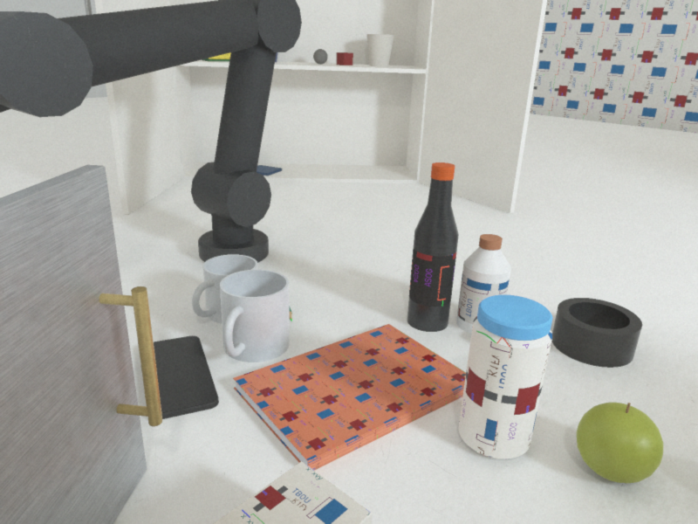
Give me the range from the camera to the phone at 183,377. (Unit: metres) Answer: 0.629
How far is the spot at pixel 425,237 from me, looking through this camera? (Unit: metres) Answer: 0.718
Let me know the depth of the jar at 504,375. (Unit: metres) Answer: 0.493
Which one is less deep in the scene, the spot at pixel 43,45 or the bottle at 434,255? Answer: spot at pixel 43,45
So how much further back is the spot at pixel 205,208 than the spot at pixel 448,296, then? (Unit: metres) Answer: 0.199
